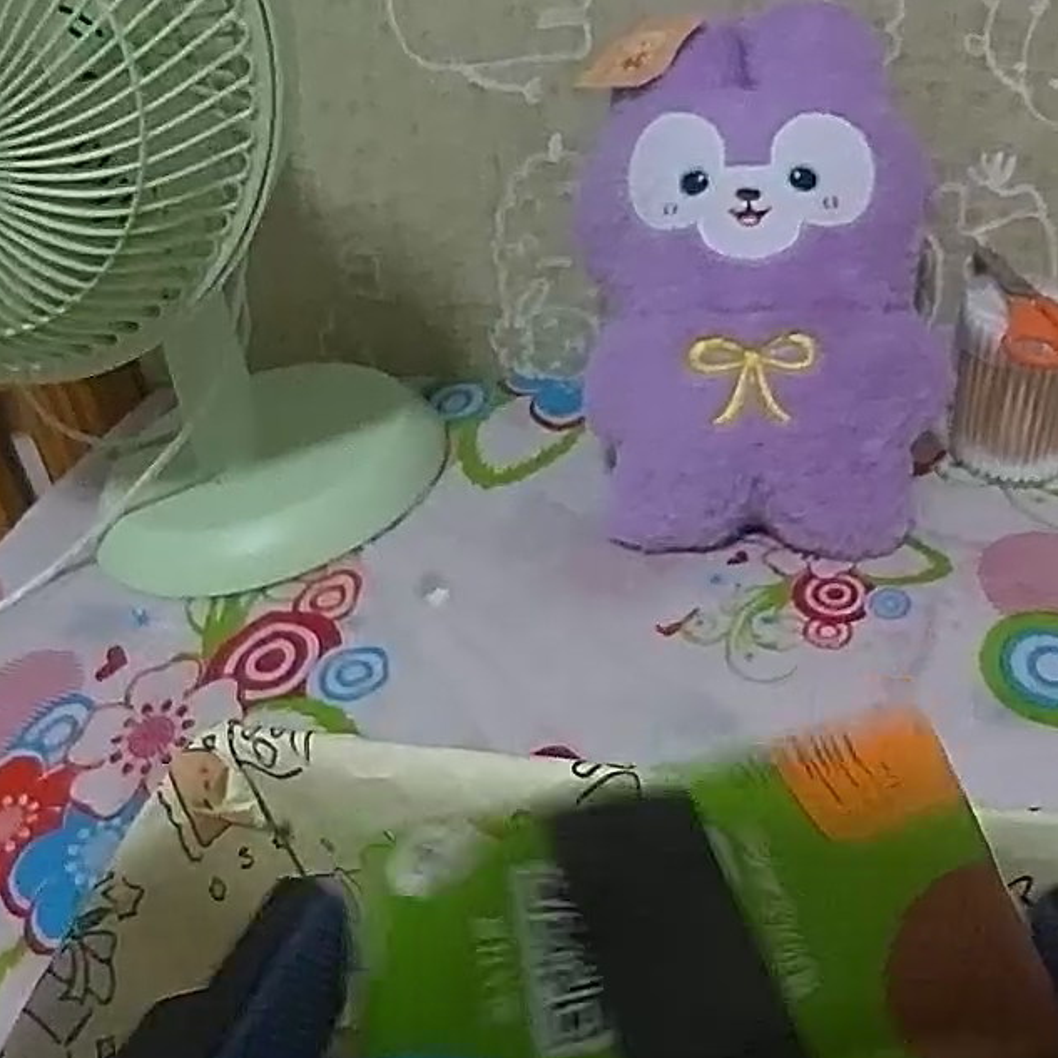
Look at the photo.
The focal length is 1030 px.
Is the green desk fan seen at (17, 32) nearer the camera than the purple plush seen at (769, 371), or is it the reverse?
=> The green desk fan is the nearer one.
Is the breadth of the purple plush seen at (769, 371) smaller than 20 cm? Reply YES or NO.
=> YES
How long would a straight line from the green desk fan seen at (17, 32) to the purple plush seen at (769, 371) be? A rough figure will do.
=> They're about 27 cm apart.
